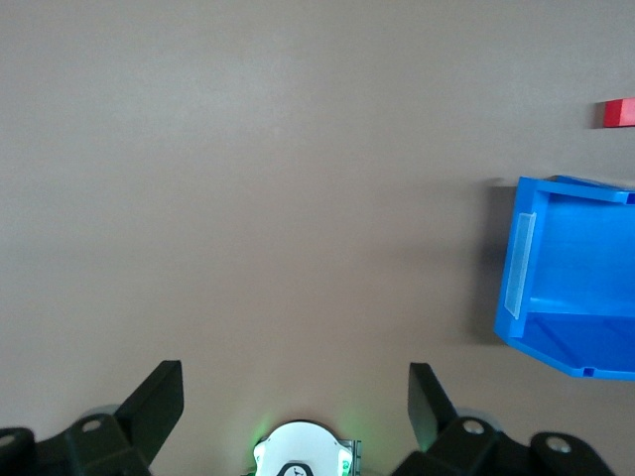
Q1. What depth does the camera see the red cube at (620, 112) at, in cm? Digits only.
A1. 54.1

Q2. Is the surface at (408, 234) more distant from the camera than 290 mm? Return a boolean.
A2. True

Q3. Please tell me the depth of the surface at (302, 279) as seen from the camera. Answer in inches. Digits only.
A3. 26.0

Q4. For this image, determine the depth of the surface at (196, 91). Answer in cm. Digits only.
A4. 59.1

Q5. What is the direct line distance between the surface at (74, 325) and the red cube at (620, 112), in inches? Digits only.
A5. 38.0

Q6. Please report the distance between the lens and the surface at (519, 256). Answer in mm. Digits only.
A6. 577

